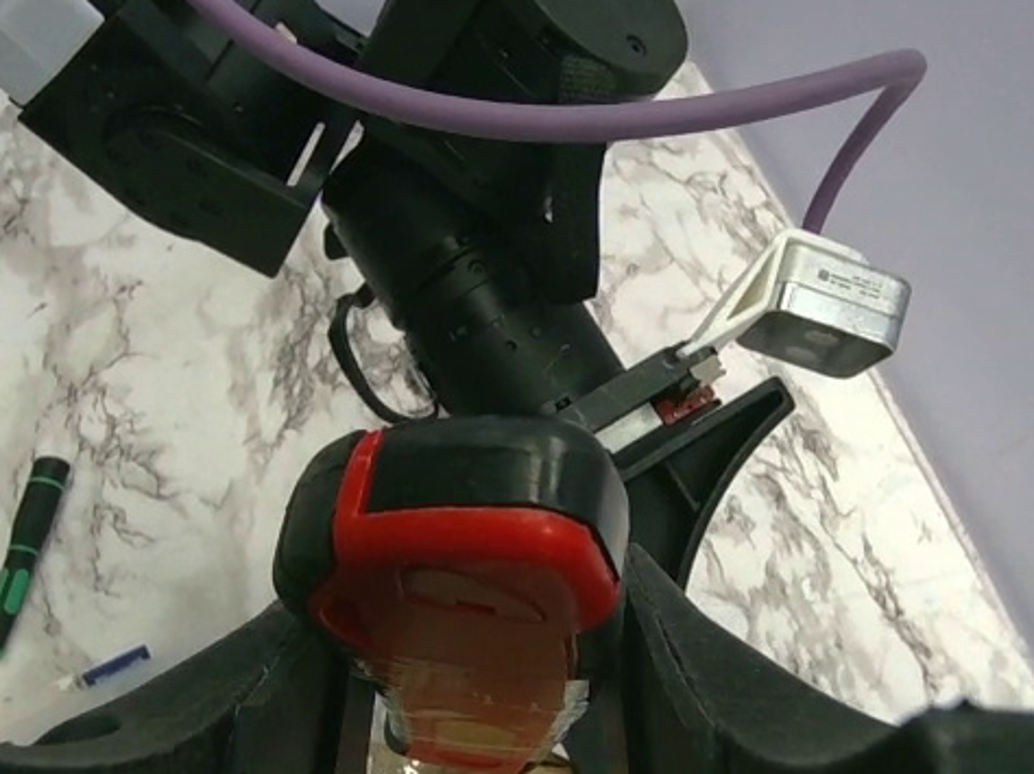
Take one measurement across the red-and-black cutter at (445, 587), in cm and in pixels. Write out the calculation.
Actual size ≈ 3.5 cm
Edges: (275, 568), (615, 606)
Size in the image = √((615 - 275)² + (606 - 568)²) = 342 px
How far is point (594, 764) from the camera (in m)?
0.231
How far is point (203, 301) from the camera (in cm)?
50.8
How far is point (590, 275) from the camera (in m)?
0.257
